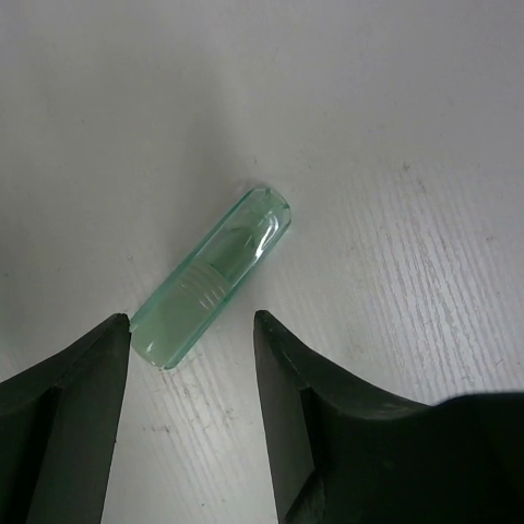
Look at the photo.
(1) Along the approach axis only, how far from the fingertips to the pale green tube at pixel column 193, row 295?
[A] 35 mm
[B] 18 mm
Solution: [B] 18 mm
